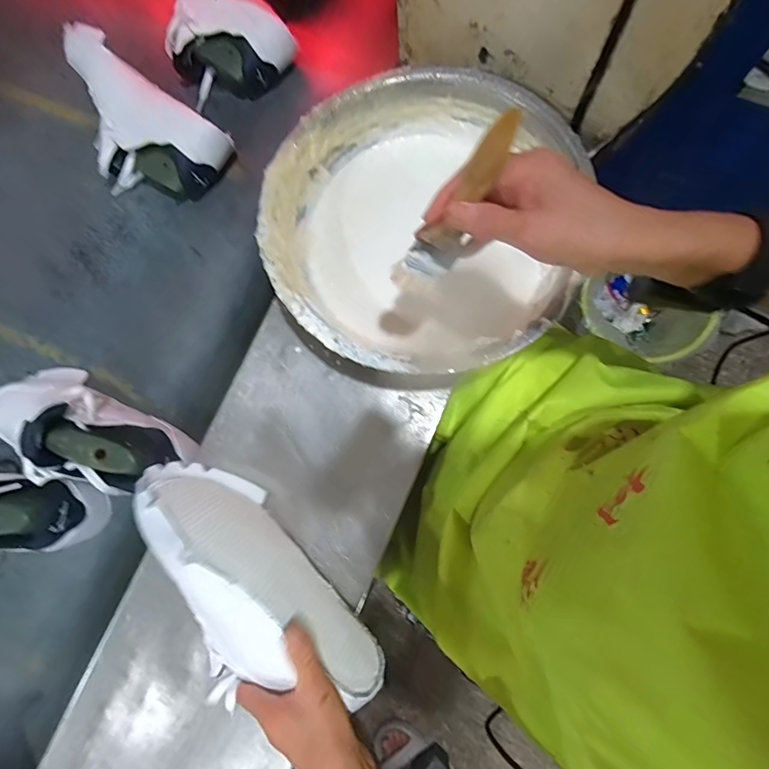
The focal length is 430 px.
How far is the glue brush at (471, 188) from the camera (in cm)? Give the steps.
Opposite edges: (521, 111), (401, 288)
Real size parallel to the image plane ≈ 14.8 cm
Apparent size = sqrt((521 - 401)^2 + (288 - 111)^2) = 214 px
Depth = focal length * real size / apparent size = 430 * 14.8 / 214 = 29.7 cm
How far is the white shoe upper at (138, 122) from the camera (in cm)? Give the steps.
Opposite edges: (63, 27), (231, 164)
Real size parallel to the image plane ≈ 29.1 cm
Apparent size = sqrt((231 - 63)^2 + (164 - 27)^2) = 217 px
Depth = focal length * real size / apparent size = 430 * 29.1 / 217 = 57.7 cm
